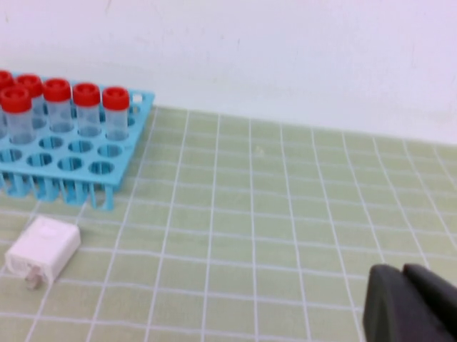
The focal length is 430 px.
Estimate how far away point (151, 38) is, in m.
0.648
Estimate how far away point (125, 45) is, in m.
0.656
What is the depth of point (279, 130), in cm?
68.7
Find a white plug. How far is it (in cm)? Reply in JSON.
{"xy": [37, 258], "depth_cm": 40.0}
